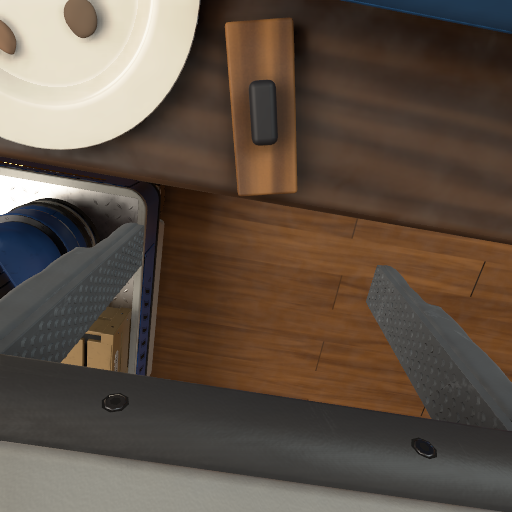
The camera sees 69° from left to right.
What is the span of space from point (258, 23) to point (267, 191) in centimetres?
13.3

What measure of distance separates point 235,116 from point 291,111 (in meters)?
0.05

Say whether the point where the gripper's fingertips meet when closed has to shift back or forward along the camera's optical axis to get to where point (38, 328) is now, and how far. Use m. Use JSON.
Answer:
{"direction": "back", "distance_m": 0.102}

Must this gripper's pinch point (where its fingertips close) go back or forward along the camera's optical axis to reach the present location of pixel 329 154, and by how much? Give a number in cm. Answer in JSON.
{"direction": "forward", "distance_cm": 13.3}

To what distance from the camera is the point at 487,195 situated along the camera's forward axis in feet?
1.15

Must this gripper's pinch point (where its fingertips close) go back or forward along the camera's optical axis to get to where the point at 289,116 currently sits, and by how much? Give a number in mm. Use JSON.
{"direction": "forward", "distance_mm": 109}

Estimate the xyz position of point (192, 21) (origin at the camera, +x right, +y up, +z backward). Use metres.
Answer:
(-0.050, 0.183, -0.291)

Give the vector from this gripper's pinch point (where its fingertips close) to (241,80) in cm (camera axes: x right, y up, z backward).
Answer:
(-1.4, 15.0, -10.0)

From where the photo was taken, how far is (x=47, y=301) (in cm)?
11.6

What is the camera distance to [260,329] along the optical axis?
1.31 m

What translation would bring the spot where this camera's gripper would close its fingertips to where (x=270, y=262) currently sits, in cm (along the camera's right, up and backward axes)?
(4.6, -1.7, -101.8)

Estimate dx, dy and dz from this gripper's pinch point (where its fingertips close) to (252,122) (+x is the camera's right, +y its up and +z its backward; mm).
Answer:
(-4, 113, -94)

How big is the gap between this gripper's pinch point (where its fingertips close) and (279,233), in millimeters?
988

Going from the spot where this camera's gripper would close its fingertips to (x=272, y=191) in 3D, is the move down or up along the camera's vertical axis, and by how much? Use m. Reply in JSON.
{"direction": "up", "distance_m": 0.064}

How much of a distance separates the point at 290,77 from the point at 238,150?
0.07m

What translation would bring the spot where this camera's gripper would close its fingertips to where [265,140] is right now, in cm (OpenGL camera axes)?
(0.6, 10.0, -9.7)

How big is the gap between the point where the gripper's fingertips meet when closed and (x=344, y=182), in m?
0.18

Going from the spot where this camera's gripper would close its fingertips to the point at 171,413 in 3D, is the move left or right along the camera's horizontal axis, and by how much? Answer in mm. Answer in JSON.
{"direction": "left", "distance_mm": 17}

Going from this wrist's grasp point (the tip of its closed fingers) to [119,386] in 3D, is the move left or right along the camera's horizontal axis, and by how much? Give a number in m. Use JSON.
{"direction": "left", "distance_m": 0.028}

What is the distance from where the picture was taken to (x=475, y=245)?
119.2 centimetres
